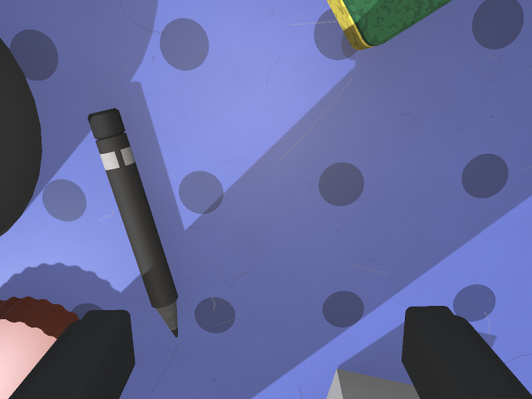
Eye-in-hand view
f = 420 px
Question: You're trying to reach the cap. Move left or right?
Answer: Left.

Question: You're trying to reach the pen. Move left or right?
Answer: Left.

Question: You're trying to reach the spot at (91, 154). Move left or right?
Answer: Left.

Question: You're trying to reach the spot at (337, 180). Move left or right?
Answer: Right.

